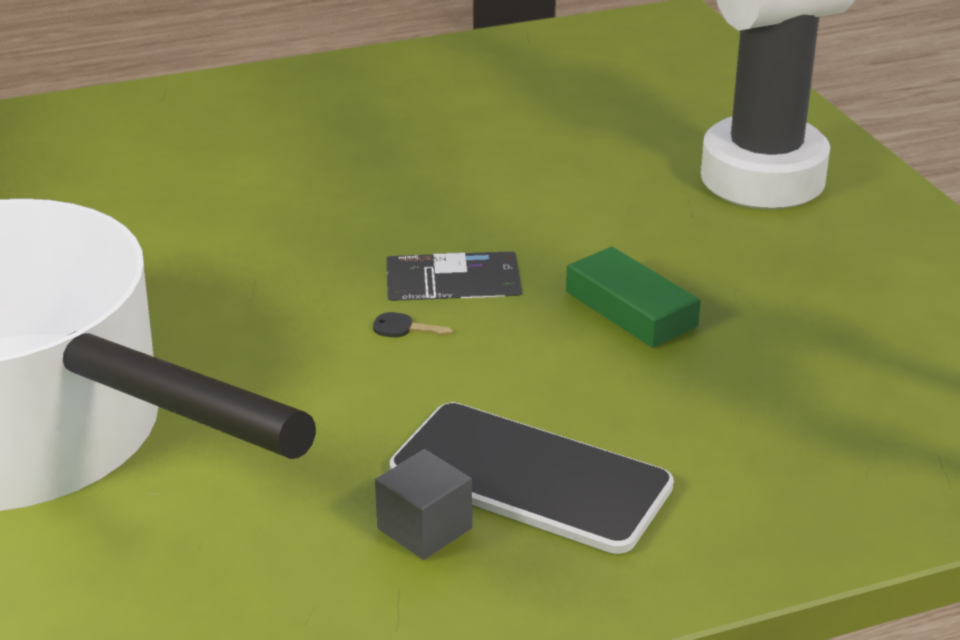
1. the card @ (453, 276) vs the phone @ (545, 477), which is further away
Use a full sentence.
In terms of distance to the camera, between the card @ (453, 276) and the phone @ (545, 477) the larger belongs to the card.
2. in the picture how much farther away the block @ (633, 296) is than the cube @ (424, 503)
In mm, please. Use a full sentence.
Relative to the cube @ (424, 503), the block @ (633, 296) is further back by 182 mm.
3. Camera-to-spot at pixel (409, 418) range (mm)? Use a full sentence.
The depth of the spot at pixel (409, 418) is 902 mm.
